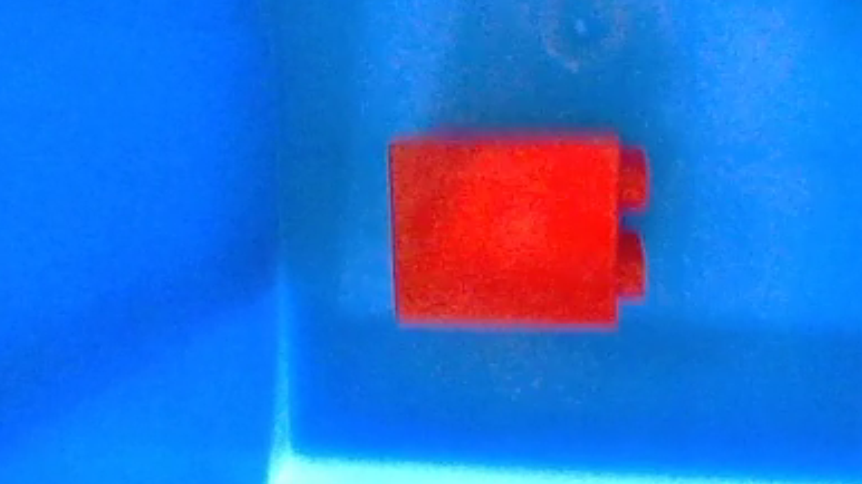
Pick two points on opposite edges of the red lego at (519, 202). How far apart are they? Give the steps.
Real size ~ 3.2 cm
Edges: (519, 132), (519, 326)
Apparent size = 326 - 132 = 194 px
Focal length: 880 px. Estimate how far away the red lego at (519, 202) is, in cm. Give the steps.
Depth = focal length * real size / apparent size = 880 * 3.2 / 194 = 14.5 cm
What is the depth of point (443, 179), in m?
0.144
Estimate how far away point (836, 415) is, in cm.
17.8
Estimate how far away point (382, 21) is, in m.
0.174
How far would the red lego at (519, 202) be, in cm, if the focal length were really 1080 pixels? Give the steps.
Depth = focal length * real size / apparent size = 1080 * 3.2 / 194 = 17.8 cm
